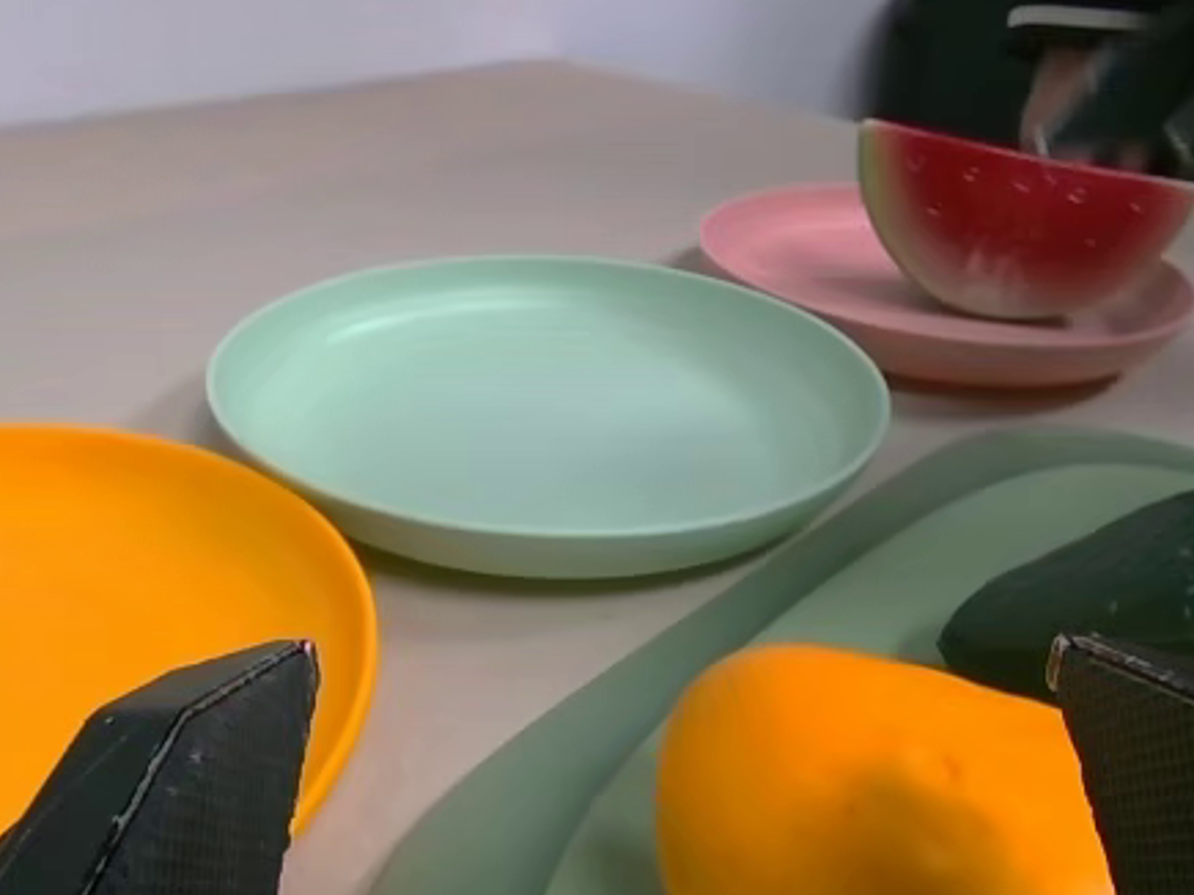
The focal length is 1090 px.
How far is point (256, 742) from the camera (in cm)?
8.5
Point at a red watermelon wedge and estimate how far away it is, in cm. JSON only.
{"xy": [1014, 234], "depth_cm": 35.3}
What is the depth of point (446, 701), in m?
0.217
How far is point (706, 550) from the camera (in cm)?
25.6
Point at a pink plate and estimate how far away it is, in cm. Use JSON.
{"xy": [1104, 341], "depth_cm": 35.2}
